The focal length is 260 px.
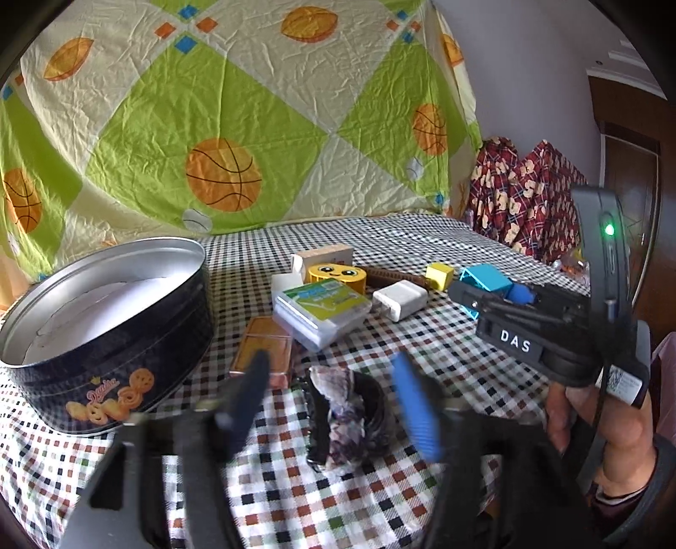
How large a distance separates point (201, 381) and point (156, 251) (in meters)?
0.22

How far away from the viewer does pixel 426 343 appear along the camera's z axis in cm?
21.5

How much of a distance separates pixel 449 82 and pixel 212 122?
0.69 meters

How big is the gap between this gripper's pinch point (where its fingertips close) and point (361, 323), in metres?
0.10

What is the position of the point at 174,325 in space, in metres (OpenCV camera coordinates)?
(-0.109, 0.025, 0.155)

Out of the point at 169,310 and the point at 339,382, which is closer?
the point at 339,382

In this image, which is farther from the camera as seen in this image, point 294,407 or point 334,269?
point 334,269

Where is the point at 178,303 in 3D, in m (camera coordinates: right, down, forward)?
(-0.107, 0.011, 0.160)

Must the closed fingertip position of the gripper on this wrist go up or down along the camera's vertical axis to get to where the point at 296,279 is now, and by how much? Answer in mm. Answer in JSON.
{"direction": "up", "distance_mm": 44}

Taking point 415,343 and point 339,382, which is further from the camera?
point 415,343

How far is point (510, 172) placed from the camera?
0.69 meters

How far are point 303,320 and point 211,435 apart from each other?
0.422 ft

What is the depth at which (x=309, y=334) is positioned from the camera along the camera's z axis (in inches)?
7.24

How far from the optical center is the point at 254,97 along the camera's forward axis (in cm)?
39.2

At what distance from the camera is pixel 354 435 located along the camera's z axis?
0.352 feet

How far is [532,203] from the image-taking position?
67.6 centimetres

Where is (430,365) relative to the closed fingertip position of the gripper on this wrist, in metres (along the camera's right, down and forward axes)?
(0.080, 0.026, 0.058)

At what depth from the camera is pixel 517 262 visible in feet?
1.34

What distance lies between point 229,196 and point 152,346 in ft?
1.34

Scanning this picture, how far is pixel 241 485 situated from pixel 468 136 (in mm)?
986

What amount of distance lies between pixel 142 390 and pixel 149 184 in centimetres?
43.4

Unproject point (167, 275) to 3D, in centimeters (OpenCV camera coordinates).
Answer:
(-22.6, -1.8, 30.6)

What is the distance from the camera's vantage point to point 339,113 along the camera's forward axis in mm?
481

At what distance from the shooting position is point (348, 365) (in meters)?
0.19

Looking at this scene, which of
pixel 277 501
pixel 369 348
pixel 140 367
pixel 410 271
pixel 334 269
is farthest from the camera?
pixel 410 271

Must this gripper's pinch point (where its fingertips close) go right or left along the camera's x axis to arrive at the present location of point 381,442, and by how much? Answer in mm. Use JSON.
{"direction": "right", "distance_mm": 27}

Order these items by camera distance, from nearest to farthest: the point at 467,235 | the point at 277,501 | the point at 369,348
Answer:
the point at 277,501 → the point at 369,348 → the point at 467,235
